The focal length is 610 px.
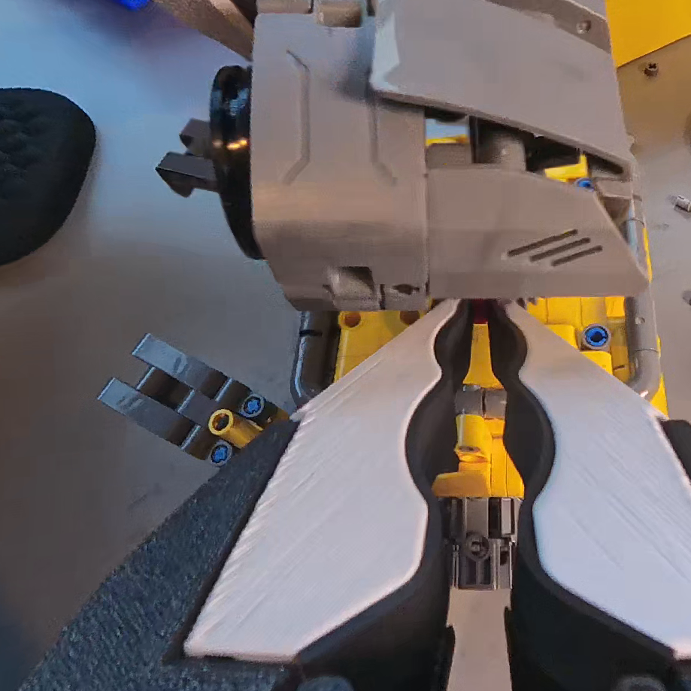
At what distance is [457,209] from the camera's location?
8.9cm

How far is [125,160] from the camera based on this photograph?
407 mm

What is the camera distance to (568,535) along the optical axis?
0.07m

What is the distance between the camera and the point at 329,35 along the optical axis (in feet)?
0.31

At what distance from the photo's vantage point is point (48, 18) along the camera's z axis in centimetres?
49.9

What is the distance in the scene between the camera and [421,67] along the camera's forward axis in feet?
0.29

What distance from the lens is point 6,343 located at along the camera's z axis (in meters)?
0.37

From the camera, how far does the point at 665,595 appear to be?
61 millimetres

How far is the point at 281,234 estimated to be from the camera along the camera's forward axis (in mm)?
91
